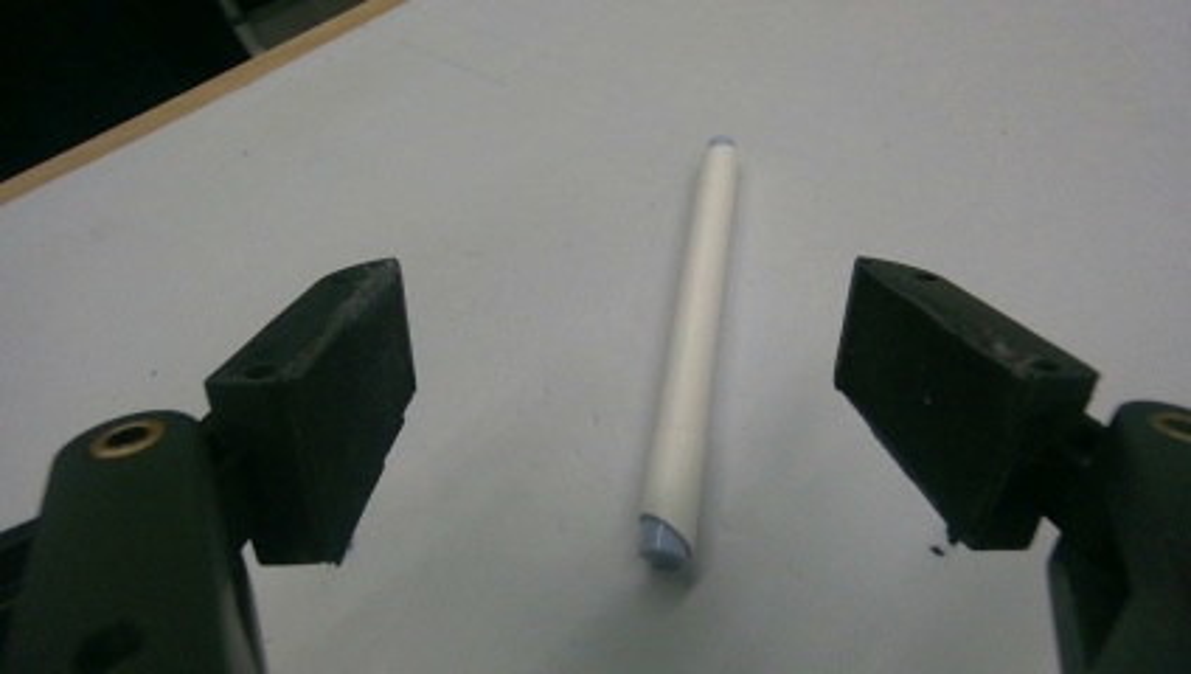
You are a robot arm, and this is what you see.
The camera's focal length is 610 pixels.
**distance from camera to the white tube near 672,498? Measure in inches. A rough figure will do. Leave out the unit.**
5

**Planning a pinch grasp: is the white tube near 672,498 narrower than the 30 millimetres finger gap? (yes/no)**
yes

